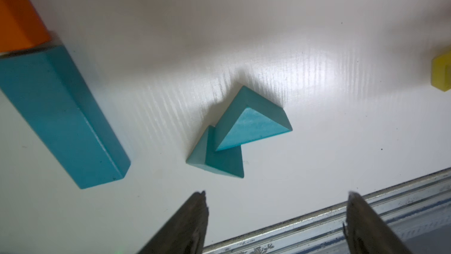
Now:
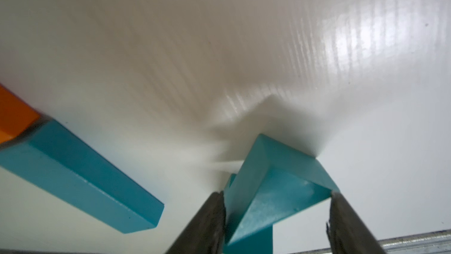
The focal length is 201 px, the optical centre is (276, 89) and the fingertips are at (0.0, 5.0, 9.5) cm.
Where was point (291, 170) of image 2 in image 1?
[261, 111]
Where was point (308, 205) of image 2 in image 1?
[270, 135]
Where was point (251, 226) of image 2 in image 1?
[232, 141]
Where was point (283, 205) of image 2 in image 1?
[253, 132]
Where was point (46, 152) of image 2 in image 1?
[54, 68]
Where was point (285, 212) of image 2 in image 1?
[254, 137]
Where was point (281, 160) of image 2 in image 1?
[256, 104]
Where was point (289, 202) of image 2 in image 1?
[258, 131]
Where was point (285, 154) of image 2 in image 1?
[259, 100]
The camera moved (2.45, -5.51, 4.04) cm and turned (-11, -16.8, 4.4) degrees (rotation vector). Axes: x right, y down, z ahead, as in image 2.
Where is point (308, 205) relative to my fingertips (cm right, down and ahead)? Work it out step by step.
Match in image 1: (270, 135)
Lens distortion: small
Without the rotation = (270, 135) rotated by (11, 16.8, -4.4) degrees = (332, 94)
Disparity in y = 94 - 205 = -111 px
Pixels from centre = 94 - 89 = 5 px
Depth = (focal length · move down - pixels from centre · move ahead) / disparity = (201 · (-5.51) - 5 · 4.04) / (-111) = (-1107.51 - 20.2) / (-111) = -1127.71 / (-111) = 10.2 cm
Right of the camera ≈ 1.6 cm
Down from the camera ≈ 5.6 cm
From the fingertips = (right, down, depth) - fingertips = (1.6, 5.6, 10.2) - (0.0, 5.0, 9.5) = (1.6, 0.6, 0.7) cm
Would the fingertips close on that exact spot? yes
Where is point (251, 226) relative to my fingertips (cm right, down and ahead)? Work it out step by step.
Match in image 1: (232, 141)
Lens distortion: small
Without the rotation = (232, 141) rotated by (11, 16.8, -4.4) degrees = (295, 101)
Disparity in y = 101 - 226 = -125 px
Pixels from centre = 101 - 89 = 12 px
Depth = (focal length · move down - pixels from centre · move ahead) / disparity = (201 · (-5.51) - 12 · 4.04) / (-125) = (-1107.51 - 48.48) / (-125) = -1155.99 / (-125) = 9.2 cm
Right of the camera ≈ -1.1 cm
Down from the camera ≈ 5.8 cm
From the fingertips = (right, down, depth) - fingertips = (-1.1, 5.8, 9.2) - (0.0, 5.0, 9.5) = (-1.1, 0.8, -0.3) cm
Would the fingertips close on that exact spot? yes
